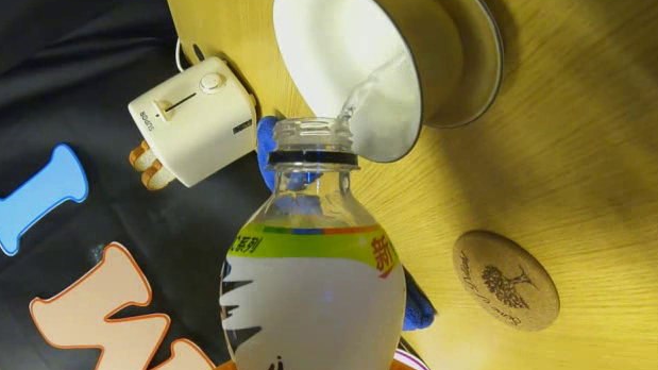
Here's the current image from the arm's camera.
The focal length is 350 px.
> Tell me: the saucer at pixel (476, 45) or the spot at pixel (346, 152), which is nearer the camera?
The spot at pixel (346, 152)
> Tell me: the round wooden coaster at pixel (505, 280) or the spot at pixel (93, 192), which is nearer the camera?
The round wooden coaster at pixel (505, 280)
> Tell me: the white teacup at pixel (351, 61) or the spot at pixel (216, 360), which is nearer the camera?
The white teacup at pixel (351, 61)
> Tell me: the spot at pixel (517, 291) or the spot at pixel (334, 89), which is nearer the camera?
The spot at pixel (334, 89)
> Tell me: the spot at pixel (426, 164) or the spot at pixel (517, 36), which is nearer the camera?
The spot at pixel (517, 36)
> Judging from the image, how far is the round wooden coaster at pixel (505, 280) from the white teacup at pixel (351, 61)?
Roughly 21.4 cm
